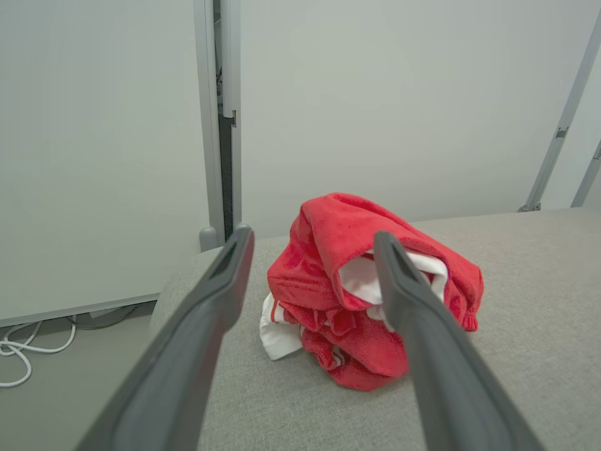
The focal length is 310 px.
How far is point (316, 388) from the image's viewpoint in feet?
0.779

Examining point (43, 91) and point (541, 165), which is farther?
point (541, 165)

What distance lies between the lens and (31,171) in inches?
21.70

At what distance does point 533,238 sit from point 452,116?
1.486 feet

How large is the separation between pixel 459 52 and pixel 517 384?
0.757m

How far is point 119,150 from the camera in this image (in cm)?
58.5

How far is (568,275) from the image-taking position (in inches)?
15.04

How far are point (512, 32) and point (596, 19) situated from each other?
13.55 inches

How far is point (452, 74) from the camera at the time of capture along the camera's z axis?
73.8 cm

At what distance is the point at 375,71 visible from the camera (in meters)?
0.672

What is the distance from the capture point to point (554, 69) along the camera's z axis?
832 mm

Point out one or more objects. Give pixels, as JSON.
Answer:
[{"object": "clothing", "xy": [325, 282]}]

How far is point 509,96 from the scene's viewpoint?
82.8 cm

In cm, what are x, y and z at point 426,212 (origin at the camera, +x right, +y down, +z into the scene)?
(38.9, -3.9, 93.6)

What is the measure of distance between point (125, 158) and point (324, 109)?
1.362ft

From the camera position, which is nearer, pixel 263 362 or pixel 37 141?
pixel 263 362

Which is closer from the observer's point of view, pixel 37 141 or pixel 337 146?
pixel 37 141

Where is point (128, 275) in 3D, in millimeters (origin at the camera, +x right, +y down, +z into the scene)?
(-391, 113, 708)
